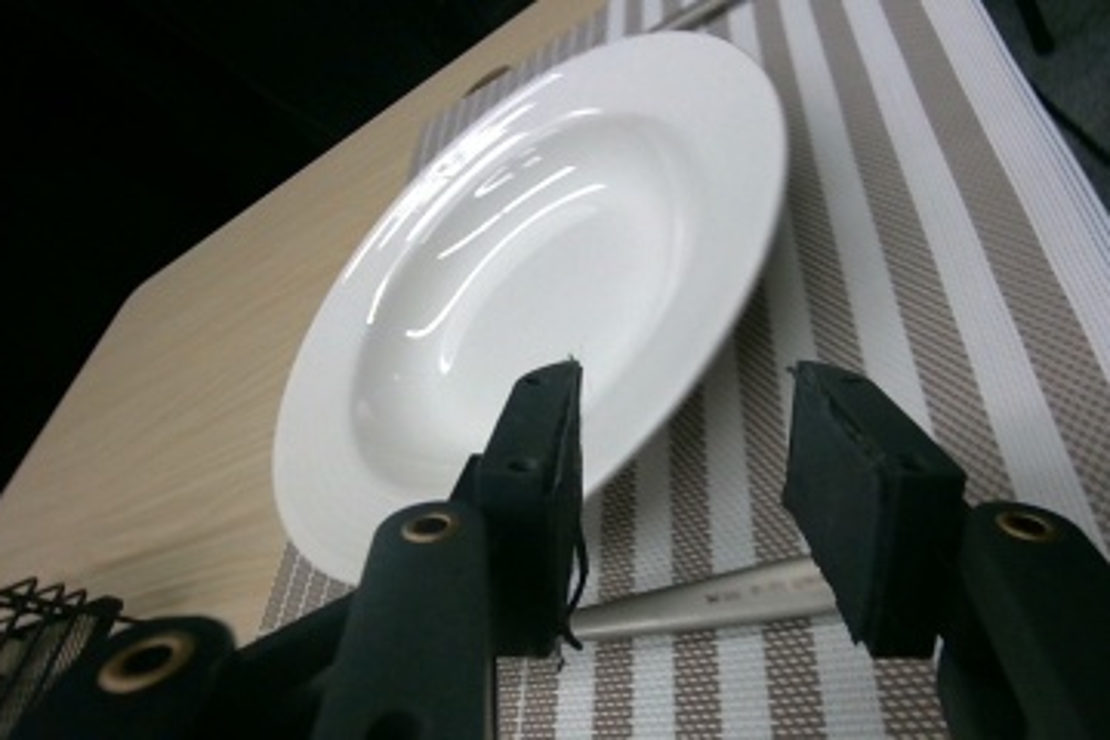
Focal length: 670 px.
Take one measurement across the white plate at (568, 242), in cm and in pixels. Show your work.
Actual span ≈ 20.0 cm
Edges: (304, 554), (756, 65)
Span in pixels = √((756 - 304)² + (554 - 65)²) = 666 px
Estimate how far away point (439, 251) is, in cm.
28.8
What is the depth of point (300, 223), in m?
0.504
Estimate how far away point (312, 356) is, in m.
0.273
